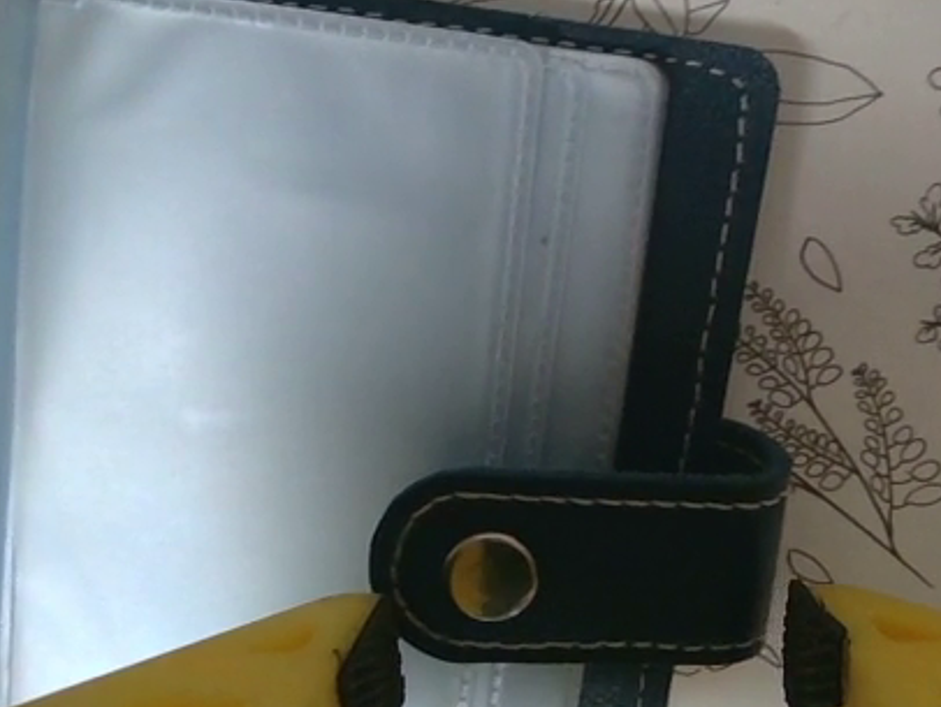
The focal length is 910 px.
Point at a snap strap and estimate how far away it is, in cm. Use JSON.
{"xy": [499, 564], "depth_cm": 9.1}
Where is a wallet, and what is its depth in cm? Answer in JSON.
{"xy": [334, 288], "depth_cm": 10.2}
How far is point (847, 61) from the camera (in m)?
0.102
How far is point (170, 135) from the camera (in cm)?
10.0
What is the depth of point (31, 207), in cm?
10.2
